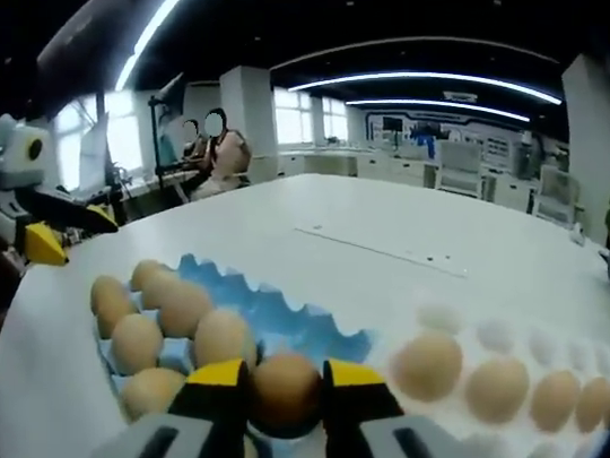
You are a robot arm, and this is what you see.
Estimate how far from the lens pixel (331,221) is.
A. 0.80 m B. 0.46 m
Answer:
B. 0.46 m
Estimate how far from the lens pixel (93,160) is.
A. 0.51 m B. 0.11 m C. 0.18 m D. 0.30 m
Answer:
A. 0.51 m
Estimate how far from the lens pixel (142,126) is.
A. 3.36 m B. 1.65 m
Answer:
A. 3.36 m
Estimate how far from the lens pixel (407,238) is.
A. 0.24 m B. 0.57 m C. 0.37 m D. 0.16 m
Answer:
C. 0.37 m
Estimate how far from the lens pixel (319,161) is.
A. 0.93 m B. 3.31 m C. 1.75 m D. 0.49 m
Answer:
B. 3.31 m
